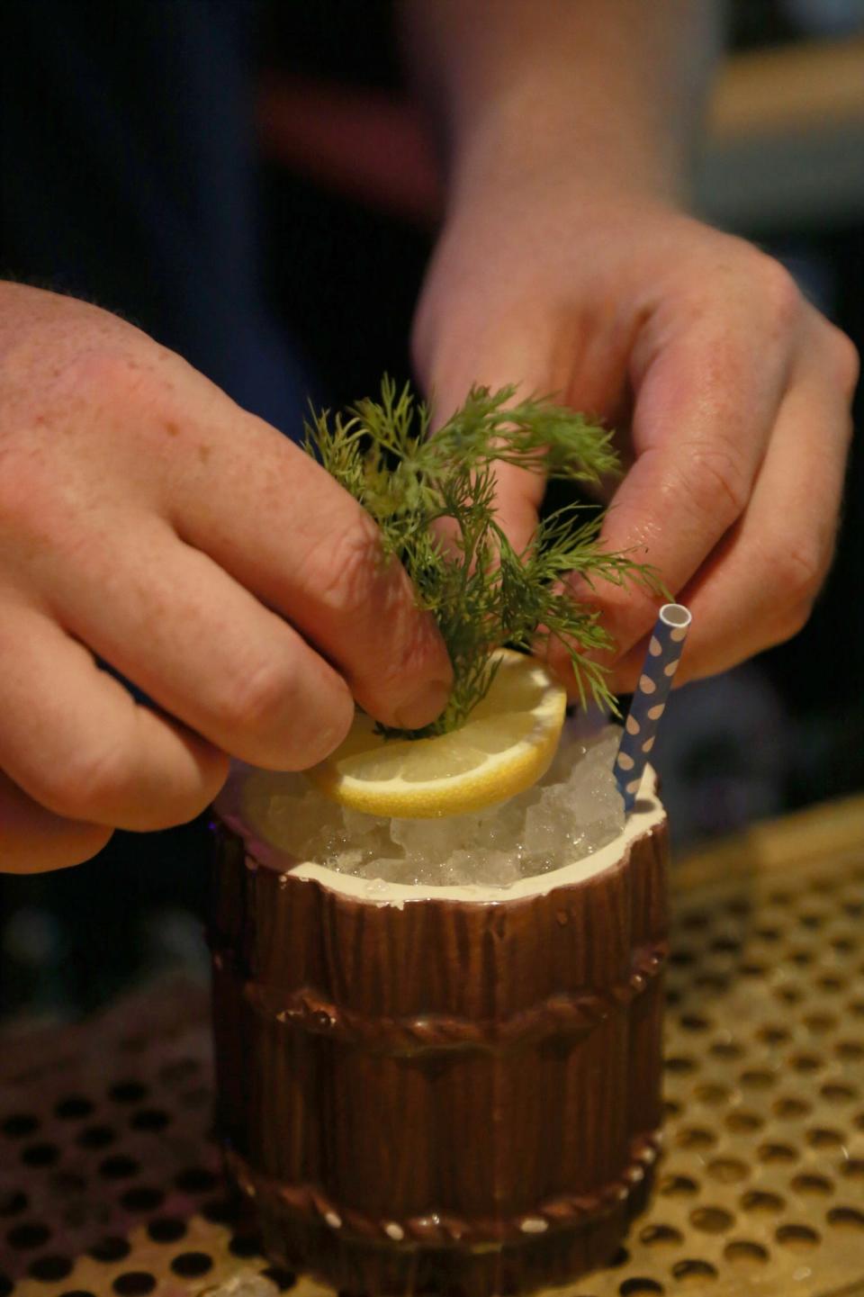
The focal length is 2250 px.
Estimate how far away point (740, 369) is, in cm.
46.0
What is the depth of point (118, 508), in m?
0.390
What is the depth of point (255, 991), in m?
0.438
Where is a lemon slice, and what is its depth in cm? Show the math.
Pixel: (454, 756)
Opposite edges: (332, 797), (563, 709)
Apparent size = sqrt((563 - 332)**2 + (797 - 709)**2) = 247 px
True size ~ 4.7 cm
Distance from the camera = focal length * true size / apparent size = 2250 * 4.7 / 247 = 42.8 cm
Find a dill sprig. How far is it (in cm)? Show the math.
Pixel: (473, 533)
Opposite edges: (382, 382), (614, 709)
Apparent size = sqrt((614 - 382)**2 + (709 - 382)**2) = 401 px
True size ~ 7.8 cm
Distance from the camera = focal length * true size / apparent size = 2250 * 7.8 / 401 = 43.8 cm
